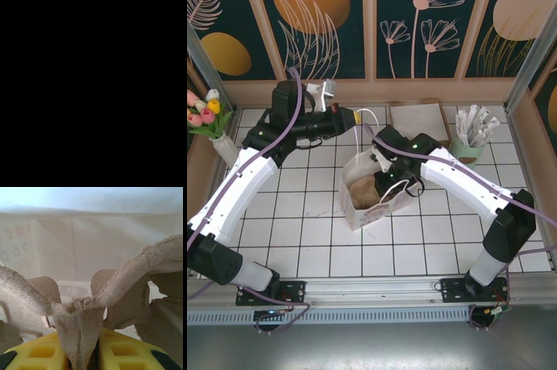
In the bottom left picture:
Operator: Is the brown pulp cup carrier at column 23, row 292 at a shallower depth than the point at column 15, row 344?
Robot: yes
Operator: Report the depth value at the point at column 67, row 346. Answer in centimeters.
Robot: 6.0 centimeters
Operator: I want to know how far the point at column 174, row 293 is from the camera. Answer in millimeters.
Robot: 107 millimeters
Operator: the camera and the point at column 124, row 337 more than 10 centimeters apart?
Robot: no
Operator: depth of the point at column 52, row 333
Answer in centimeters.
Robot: 7.9 centimeters
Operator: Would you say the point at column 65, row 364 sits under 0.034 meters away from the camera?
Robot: no
